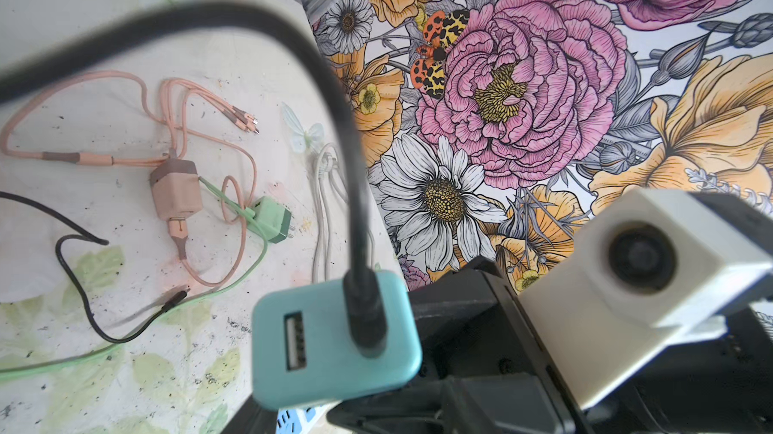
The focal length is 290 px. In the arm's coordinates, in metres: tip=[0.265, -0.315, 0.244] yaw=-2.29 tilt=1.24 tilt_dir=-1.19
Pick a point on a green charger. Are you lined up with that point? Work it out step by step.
Green charger: pixel (272, 220)
Spot straight below the gripper: (103, 410)
Error right in the image ≈ 0.092 m
Error up in the image ≈ 0.192 m
Image right, in the arm's axes = (cos(yaw), sin(yaw)) = (cos(-2.29), sin(-2.29)) = (-0.659, -0.752)
Image up, in the arm's axes = (-sin(yaw), cos(yaw)) = (0.752, -0.659)
Move = error right * image right + error up * image up = 0.092 * (-0.659, -0.752) + 0.192 * (0.752, -0.659) = (0.084, -0.196) m
Target = tip + move = (0.265, -0.315) + (0.084, -0.196) = (0.349, -0.511) m
Length of the move = sqrt(0.084^2 + (-0.196)^2) = 0.213 m
Lined up (within 0.02 m)? 0.213 >= 0.02, so no
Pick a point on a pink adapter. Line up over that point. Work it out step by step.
Pink adapter: pixel (175, 188)
Spot straight below the gripper: (103, 410)
Error right in the image ≈ -0.019 m, ignoring height (the point only appears right of the landing spot because of the viewpoint)
Error up in the image ≈ 0.160 m
Image right, in the arm's axes = (cos(yaw), sin(yaw)) = (cos(-2.29), sin(-2.29)) = (-0.659, -0.752)
Image up, in the arm's axes = (-sin(yaw), cos(yaw)) = (0.752, -0.659)
Move = error right * image right + error up * image up = -0.019 * (-0.659, -0.752) + 0.160 * (0.752, -0.659) = (0.133, -0.091) m
Target = tip + move = (0.265, -0.315) + (0.133, -0.091) = (0.398, -0.406) m
Length of the move = sqrt(0.133^2 + (-0.091)^2) = 0.161 m
Lined up before the move (within 0.02 m)? 0.161 >= 0.02, so no
